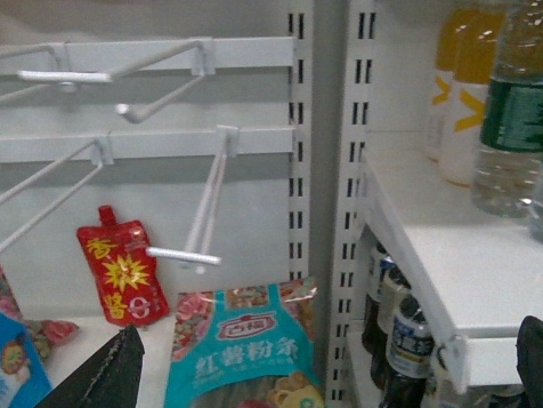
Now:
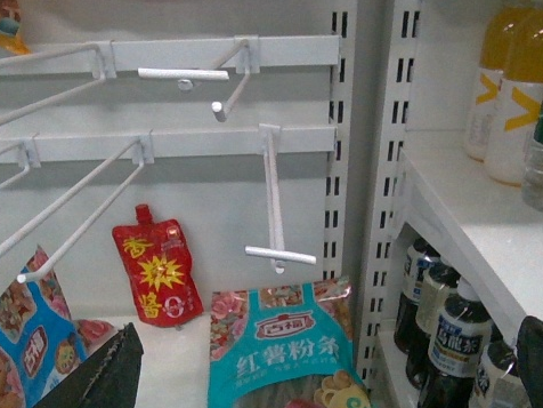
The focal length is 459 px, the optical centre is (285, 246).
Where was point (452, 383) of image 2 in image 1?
[408, 384]
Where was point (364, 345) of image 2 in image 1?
[334, 346]
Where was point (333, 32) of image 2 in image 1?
[290, 33]
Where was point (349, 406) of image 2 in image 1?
[302, 407]
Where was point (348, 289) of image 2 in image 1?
[314, 290]
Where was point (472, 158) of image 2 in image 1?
[431, 159]
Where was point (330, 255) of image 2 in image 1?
[296, 256]
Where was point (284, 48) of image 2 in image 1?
[239, 50]
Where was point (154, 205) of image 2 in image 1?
[118, 206]
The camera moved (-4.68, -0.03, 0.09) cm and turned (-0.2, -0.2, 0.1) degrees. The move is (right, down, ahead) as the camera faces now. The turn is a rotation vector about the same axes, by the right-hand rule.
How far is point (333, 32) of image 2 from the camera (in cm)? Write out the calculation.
In image 1: (290, 33)
Lens distortion: small
Without the rotation = (290, 33) rotated by (0.2, 0.2, -0.1) degrees = (291, 31)
Shift in x = 291 - 333 = -42 px
Pixels from centre = 291 - 285 = 6 px
Depth = (focal length * move right - pixels from centre * move ahead) / shift = (459 * (-4.68) - 6 * 0.09) / (-42) = (-2148.12 - 0.54) / (-42) = -2148.66 / (-42) = 51.2 cm
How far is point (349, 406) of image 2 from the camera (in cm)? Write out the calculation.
In image 1: (302, 407)
Lens distortion: small
Without the rotation = (302, 407) rotated by (0.2, 0.2, -0.1) degrees = (304, 405)
Shift in x = 304 - 349 = -45 px
Pixels from centre = 304 - 285 = 19 px
Depth = (focal length * move right - pixels from centre * move ahead) / shift = (459 * (-4.68) - 19 * 0.09) / (-45) = (-2148.12 - 1.71) / (-45) = -2149.83 / (-45) = 47.8 cm
